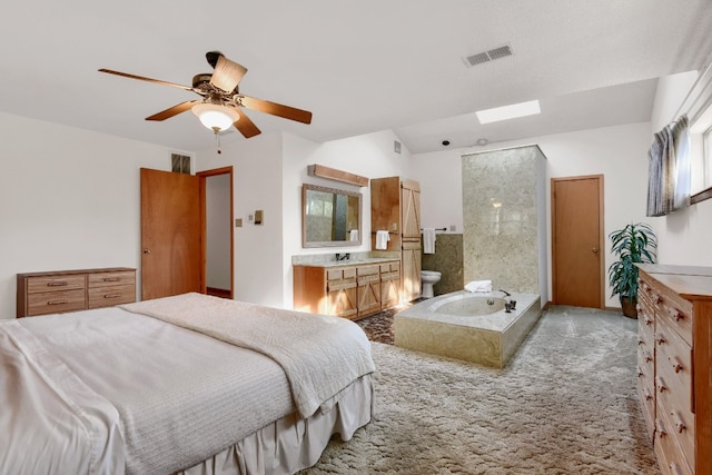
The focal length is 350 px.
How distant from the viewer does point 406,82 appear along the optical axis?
119 inches

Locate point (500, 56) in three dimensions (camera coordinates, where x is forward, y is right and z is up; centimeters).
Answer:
(259, 107, 135)

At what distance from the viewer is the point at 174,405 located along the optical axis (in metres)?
1.16

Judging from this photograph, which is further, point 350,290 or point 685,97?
point 350,290

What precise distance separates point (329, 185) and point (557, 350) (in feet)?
11.7

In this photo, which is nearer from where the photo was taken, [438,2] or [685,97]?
[438,2]

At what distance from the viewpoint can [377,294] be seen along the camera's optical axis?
5.24 meters

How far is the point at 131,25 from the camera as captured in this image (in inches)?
86.1

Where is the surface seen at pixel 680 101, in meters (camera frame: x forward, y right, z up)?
(3.18, 2.96, 1.24)

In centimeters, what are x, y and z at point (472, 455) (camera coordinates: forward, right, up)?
(185, 62, -116)

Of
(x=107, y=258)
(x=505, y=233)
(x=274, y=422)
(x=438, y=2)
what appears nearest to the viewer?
(x=274, y=422)

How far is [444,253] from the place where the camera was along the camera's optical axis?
6.64 meters

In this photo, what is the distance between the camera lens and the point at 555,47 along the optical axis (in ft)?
8.05

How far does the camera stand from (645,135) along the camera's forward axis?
5137 mm

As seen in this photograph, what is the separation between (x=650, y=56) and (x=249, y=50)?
2.92 metres

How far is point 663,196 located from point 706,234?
0.88m

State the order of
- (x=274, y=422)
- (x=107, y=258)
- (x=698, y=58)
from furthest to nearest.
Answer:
1. (x=107, y=258)
2. (x=698, y=58)
3. (x=274, y=422)

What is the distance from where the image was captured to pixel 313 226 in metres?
4.93

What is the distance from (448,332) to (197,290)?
151 inches

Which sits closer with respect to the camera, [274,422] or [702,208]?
[274,422]

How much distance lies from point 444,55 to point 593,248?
4544 mm

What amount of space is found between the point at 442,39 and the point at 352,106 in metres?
1.33

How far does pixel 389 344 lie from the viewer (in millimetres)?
3730
